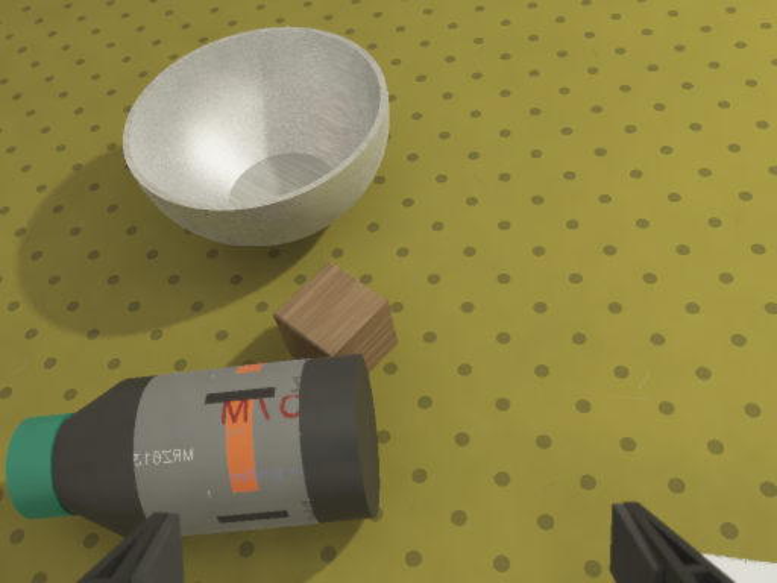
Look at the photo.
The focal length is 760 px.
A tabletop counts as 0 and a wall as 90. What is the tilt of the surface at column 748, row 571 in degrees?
~0 deg

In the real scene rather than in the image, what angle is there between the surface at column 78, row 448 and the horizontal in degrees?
~31 deg

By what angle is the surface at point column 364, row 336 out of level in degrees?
~89 deg

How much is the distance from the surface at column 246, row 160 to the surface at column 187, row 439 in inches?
~6.0 inches

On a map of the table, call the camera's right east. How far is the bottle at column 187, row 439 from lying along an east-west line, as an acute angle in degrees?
~3 deg

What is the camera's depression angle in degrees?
~53 deg

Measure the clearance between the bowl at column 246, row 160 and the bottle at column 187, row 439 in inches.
~2.0 inches

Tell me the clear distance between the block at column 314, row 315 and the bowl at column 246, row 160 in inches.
~0.6 inches

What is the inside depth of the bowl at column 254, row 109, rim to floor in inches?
~1.7 inches

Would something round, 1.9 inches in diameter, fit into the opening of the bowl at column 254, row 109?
Yes

